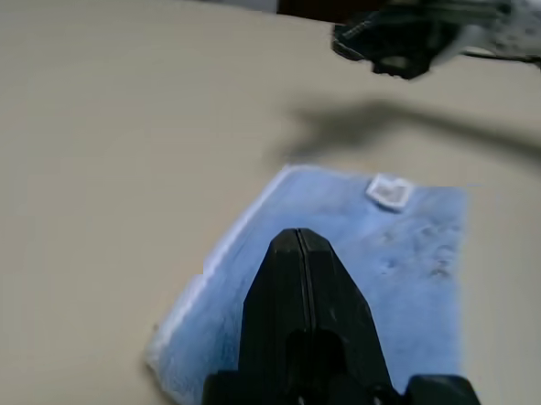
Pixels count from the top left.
The tag at pixel (389,191) has a depth from the camera of 23.9 centimeters.
The towel at pixel (400,282) has a depth from the camera of 18.9 centimeters.
Pixel (183,309) has a depth from the camera of 16.1 centimeters.
